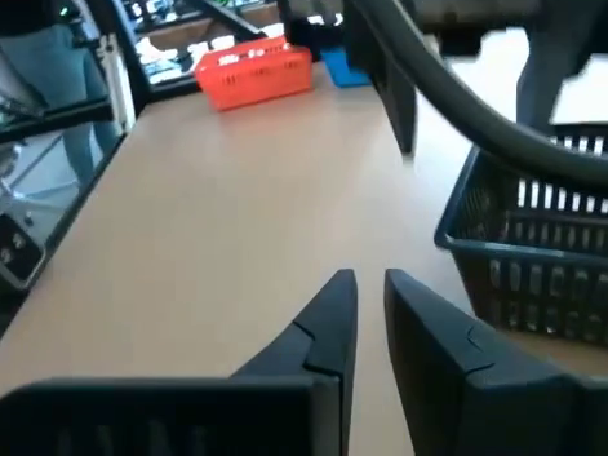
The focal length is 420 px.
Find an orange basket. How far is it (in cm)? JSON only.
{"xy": [247, 74], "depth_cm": 53.3}
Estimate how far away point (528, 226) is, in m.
0.24
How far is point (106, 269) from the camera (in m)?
0.30
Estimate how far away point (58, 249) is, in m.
0.34
